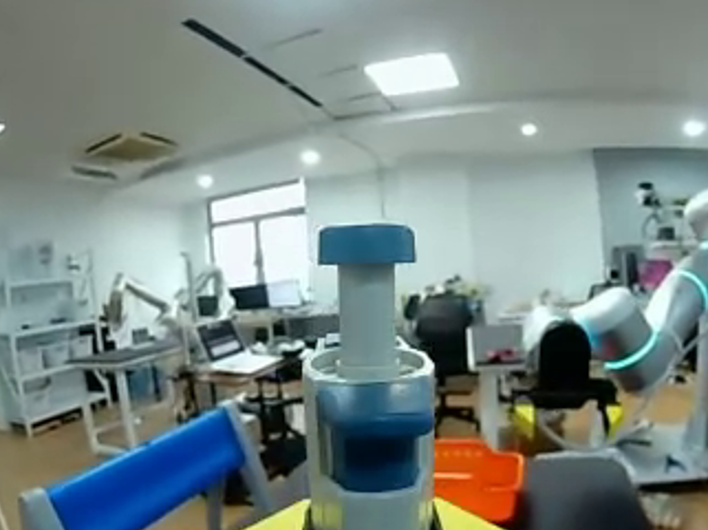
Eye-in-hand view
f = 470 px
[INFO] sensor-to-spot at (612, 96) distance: 3.5 m
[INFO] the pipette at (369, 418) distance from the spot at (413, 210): 5.6 m
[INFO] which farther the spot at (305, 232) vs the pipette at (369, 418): the spot at (305, 232)
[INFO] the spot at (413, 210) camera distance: 5.6 m
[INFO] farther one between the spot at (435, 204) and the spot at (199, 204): the spot at (199, 204)
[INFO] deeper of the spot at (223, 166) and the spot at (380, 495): the spot at (223, 166)
